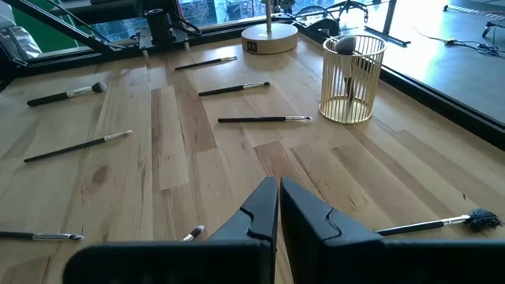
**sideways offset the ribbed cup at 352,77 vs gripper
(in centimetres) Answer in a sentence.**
The lateral offset of the ribbed cup at 352,77 from the gripper fingertips is 11.6 cm right.

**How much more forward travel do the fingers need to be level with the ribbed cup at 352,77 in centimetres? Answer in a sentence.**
The axial distance from the jaws to the ribbed cup at 352,77 is 25.0 cm.

